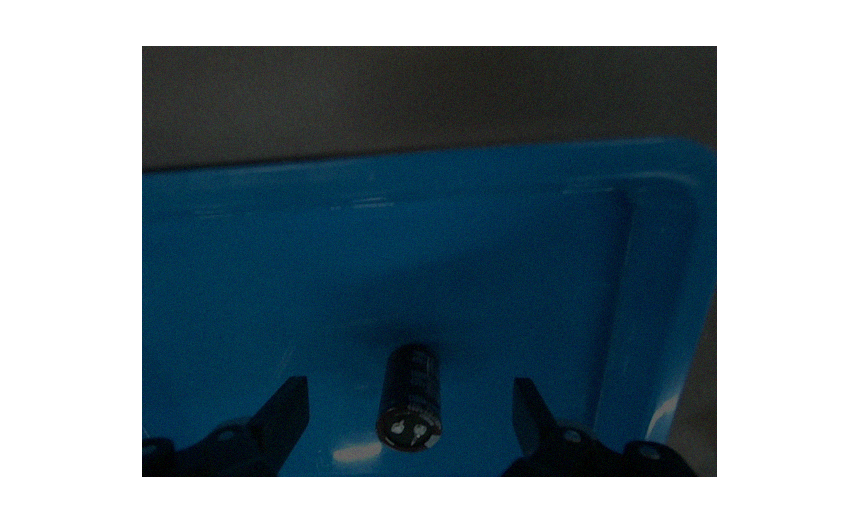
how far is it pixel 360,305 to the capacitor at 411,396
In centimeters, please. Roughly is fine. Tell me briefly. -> The distance is about 5 cm.
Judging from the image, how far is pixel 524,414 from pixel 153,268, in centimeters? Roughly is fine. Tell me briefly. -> Around 18 cm.
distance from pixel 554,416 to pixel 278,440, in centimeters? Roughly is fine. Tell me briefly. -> ~16 cm
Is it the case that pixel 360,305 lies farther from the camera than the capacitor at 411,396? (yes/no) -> yes
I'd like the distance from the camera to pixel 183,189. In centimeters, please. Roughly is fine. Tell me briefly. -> The depth is 12 cm.
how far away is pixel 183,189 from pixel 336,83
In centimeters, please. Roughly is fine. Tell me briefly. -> They're about 7 cm apart.
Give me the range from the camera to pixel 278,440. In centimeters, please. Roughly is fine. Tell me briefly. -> Depth: 12 cm.
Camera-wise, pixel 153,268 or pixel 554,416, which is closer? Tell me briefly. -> It's pixel 153,268.
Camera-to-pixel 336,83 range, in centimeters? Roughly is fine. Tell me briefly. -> It's roughly 14 cm from the lens.
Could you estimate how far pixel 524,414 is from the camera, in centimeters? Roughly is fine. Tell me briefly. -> Approximately 13 cm.
